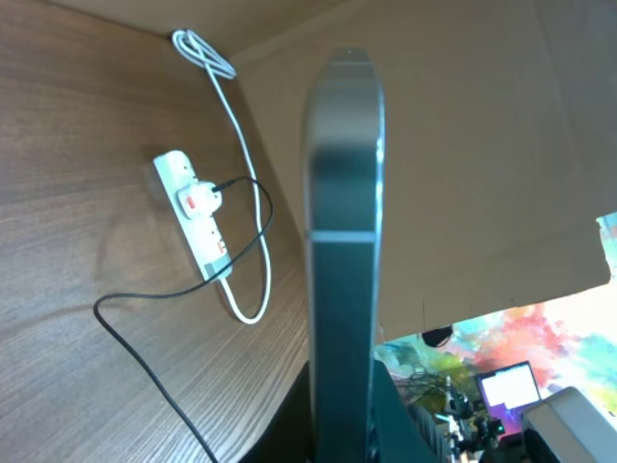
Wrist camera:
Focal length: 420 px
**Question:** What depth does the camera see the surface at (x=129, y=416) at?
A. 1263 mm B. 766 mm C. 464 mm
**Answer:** C.

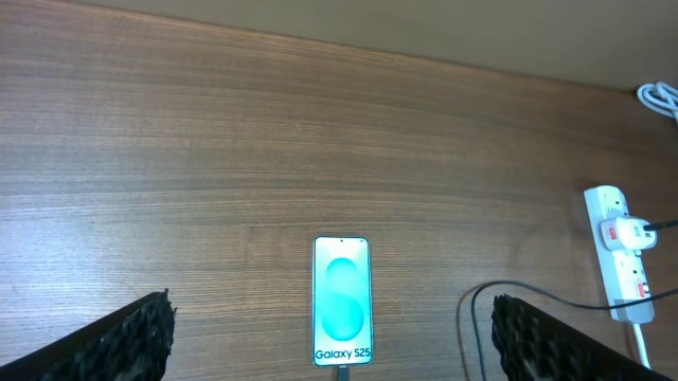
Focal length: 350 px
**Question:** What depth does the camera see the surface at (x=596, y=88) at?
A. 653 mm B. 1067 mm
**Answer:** A.

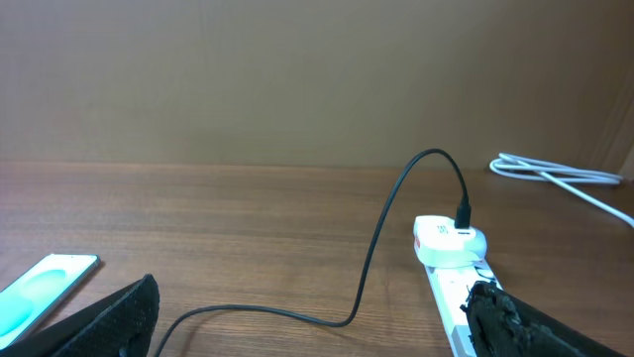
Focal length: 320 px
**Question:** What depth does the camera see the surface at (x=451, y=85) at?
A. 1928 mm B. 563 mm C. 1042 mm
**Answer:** B.

